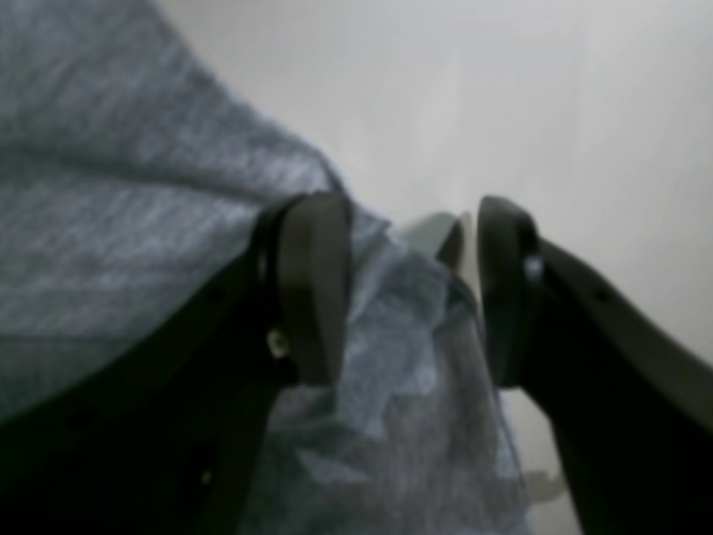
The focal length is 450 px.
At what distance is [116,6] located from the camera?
9.9cm

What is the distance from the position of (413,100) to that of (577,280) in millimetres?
56

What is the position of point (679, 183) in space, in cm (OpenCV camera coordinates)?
(8.9, -2.3, 11.2)

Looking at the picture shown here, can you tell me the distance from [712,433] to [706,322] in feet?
0.35

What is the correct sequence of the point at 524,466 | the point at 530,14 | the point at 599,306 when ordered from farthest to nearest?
the point at 524,466
the point at 530,14
the point at 599,306

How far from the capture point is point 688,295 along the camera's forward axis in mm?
124

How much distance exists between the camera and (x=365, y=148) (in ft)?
0.35

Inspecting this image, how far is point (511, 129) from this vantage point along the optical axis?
10.6cm

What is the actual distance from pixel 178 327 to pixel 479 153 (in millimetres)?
77

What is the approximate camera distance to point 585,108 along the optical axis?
0.343 feet

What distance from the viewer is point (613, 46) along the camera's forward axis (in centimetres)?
10.0

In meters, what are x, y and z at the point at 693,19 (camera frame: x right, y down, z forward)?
(0.082, -0.061, 0.098)

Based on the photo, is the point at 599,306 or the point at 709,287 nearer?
the point at 599,306

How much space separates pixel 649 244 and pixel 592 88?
0.05 metres

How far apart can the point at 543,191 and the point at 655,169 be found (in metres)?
0.03

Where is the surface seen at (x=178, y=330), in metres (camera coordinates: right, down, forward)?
(-0.028, 0.010, 0.076)

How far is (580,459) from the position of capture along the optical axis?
0.07 metres

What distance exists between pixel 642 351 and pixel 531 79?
71 millimetres

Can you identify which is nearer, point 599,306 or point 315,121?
point 599,306

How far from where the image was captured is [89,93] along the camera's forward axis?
0.342 feet

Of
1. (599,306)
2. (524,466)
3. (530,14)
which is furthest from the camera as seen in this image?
(524,466)

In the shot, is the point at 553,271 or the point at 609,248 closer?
the point at 553,271

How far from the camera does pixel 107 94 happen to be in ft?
0.34
